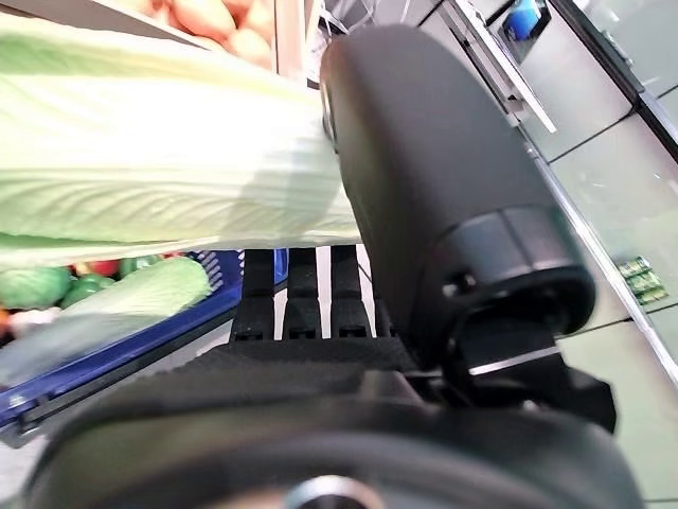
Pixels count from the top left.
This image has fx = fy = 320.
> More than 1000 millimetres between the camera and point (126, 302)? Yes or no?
no
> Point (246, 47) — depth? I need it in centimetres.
45 centimetres
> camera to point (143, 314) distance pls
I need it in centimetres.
48 centimetres
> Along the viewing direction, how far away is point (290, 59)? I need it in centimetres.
50 centimetres
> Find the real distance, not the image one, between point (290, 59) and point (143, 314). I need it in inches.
18 inches
